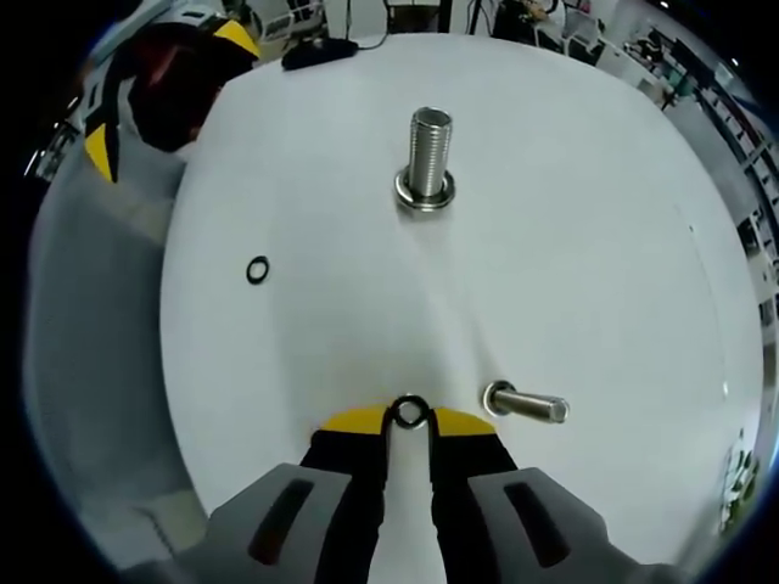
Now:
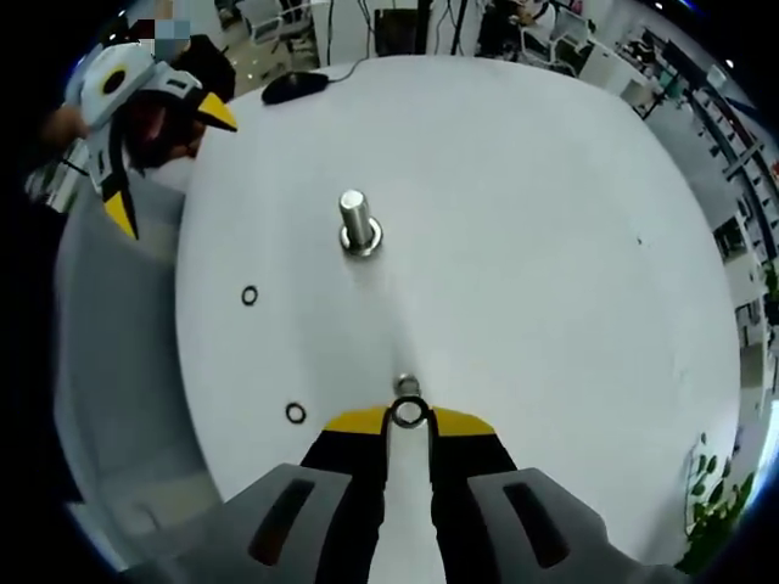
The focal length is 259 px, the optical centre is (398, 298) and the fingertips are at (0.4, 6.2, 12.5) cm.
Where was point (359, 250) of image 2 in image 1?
[421, 203]
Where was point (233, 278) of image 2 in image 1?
[236, 250]
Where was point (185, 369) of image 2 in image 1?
[166, 360]
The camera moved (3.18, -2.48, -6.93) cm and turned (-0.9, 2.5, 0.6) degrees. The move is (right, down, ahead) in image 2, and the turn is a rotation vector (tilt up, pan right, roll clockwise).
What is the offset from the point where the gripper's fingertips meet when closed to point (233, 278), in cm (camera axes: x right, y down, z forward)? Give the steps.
Match in image 1: (236, 250)
Lens distortion: too large to triangulate
Depth by eye ~ 21.2 cm
Right of the camera ~ -15.9 cm
Down from the camera ~ -1.9 cm
From the fingertips = (right, down, depth) - fingertips = (-15.9, -1.9, 21.2) - (0.4, 6.2, 12.5) = (-16.3, -8.1, 8.7) cm
Is that point where the fingertips would close? no
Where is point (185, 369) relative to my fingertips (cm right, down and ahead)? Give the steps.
Match in image 1: (166, 360)
Lens distortion: too large to triangulate
Depth by eye ~ 18.7 cm
Right of the camera ~ -21.3 cm
Down from the camera ~ 7.2 cm
From the fingertips = (right, down, depth) - fingertips = (-21.3, 7.2, 18.7) - (0.4, 6.2, 12.5) = (-21.7, 1.0, 6.2) cm
Is that point where the fingertips would close? no
